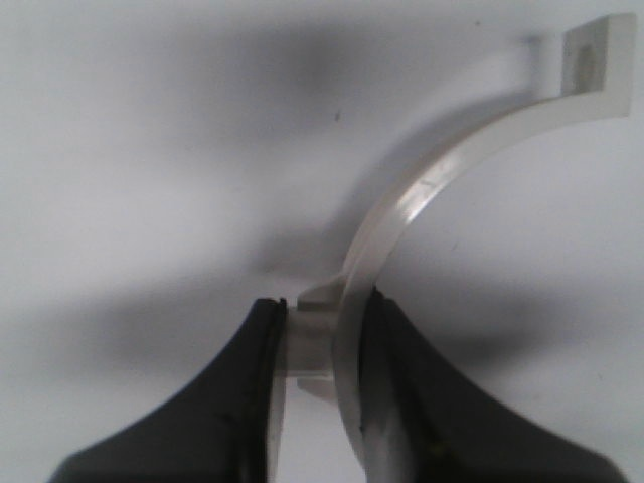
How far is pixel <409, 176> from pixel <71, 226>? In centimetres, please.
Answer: 8.9
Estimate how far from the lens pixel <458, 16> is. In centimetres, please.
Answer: 13.4
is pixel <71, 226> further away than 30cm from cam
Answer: Nope.
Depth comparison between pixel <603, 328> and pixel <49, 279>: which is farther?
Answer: pixel <603, 328>
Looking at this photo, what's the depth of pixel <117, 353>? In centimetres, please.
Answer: 14.0
